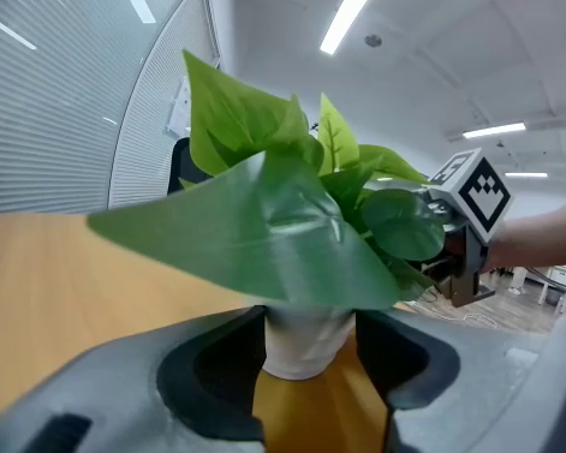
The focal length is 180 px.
Query: Point to the white flower pot.
Result: (308, 351)
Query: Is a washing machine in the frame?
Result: Nope
